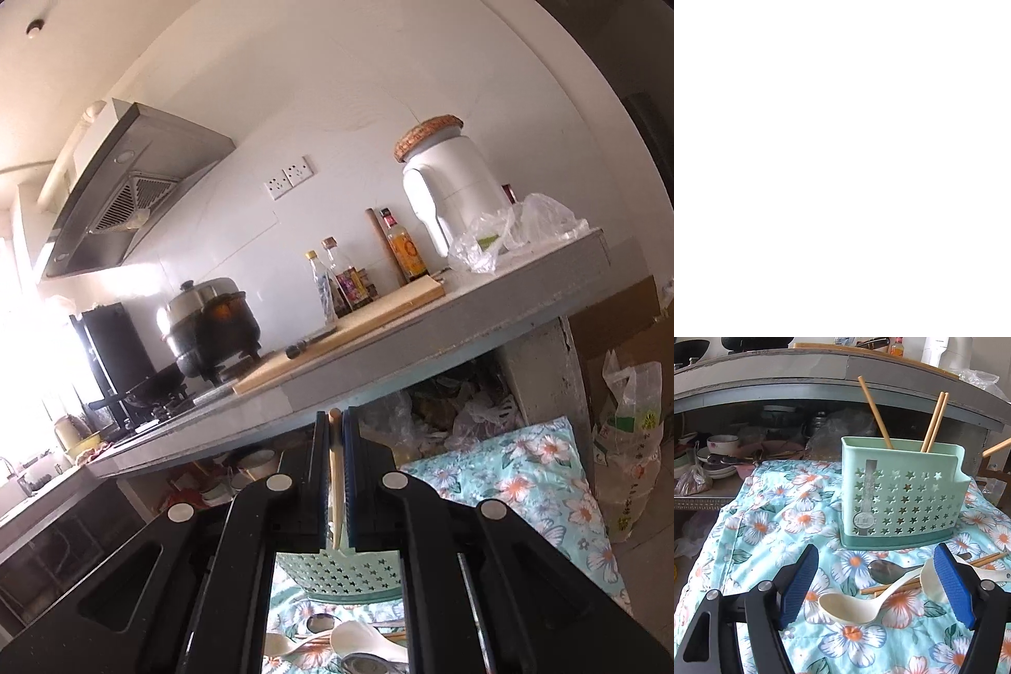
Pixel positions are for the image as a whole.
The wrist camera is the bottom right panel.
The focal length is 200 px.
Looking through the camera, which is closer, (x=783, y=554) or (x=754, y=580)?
(x=754, y=580)

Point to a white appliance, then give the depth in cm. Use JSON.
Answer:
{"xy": [946, 347], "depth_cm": 49.8}

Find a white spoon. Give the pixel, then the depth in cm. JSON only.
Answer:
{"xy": [850, 609], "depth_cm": 18.3}

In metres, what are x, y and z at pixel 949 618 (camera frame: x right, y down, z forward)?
(0.116, 0.134, 0.175)

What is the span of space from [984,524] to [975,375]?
469mm

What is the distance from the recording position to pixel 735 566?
0.223 metres

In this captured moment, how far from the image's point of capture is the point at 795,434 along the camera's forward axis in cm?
82.2

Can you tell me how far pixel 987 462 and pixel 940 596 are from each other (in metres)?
1.309

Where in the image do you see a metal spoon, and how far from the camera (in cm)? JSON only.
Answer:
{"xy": [885, 568], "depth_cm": 23.3}

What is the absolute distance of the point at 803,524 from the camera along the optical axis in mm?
291

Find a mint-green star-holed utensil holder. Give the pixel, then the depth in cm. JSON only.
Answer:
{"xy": [901, 498], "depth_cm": 22.7}

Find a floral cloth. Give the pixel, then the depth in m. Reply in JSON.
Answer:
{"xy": [763, 524], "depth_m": 0.286}

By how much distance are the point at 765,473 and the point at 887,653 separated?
0.406 metres

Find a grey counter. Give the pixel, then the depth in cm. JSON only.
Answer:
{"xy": [843, 367], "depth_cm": 33.5}

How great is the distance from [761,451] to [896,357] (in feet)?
1.828

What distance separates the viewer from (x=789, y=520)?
0.299m

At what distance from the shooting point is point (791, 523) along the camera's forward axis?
0.970 feet

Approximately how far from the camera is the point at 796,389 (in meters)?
0.389

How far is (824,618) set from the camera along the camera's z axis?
18.2cm

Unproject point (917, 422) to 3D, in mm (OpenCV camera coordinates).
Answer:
(289, -332, 694)

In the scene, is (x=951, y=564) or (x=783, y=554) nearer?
(x=951, y=564)

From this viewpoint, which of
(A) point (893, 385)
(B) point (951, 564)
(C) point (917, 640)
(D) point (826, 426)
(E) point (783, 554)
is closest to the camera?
(B) point (951, 564)

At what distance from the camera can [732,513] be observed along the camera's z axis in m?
0.313
